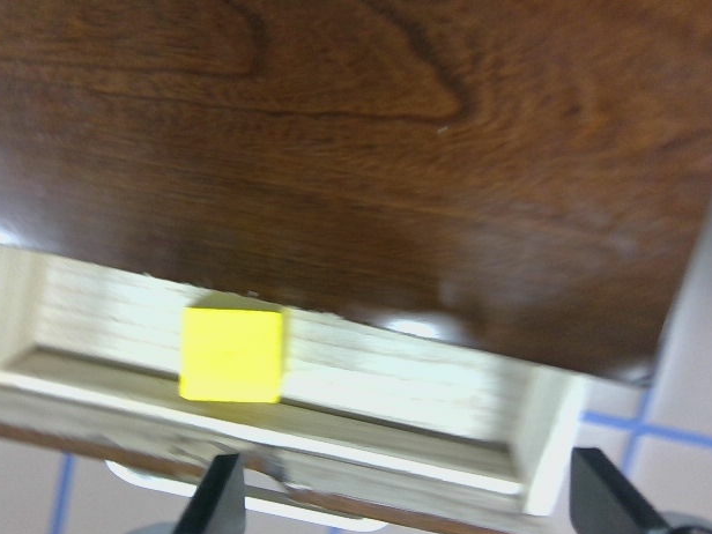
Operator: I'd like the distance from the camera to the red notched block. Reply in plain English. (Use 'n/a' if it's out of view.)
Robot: n/a
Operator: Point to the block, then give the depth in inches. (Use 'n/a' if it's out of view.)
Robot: (231,355), 12.0 inches
